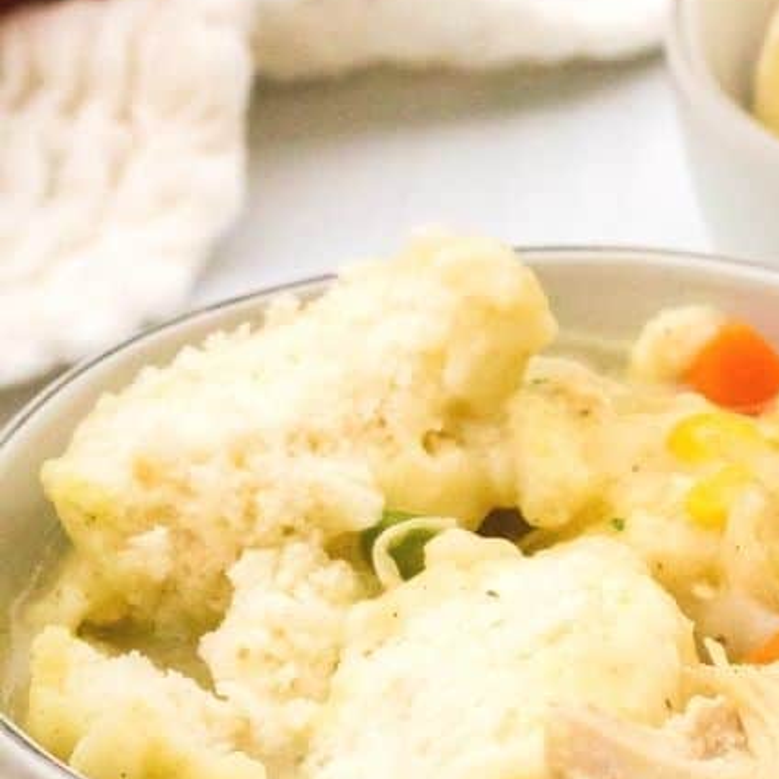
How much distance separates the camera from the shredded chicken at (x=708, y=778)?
The depth is 417 mm.

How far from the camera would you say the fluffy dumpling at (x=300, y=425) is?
Somewhere near 467 mm.

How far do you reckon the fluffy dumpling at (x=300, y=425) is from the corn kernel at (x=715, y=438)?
I'd say 51 mm.

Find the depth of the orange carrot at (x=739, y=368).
500 mm from the camera.

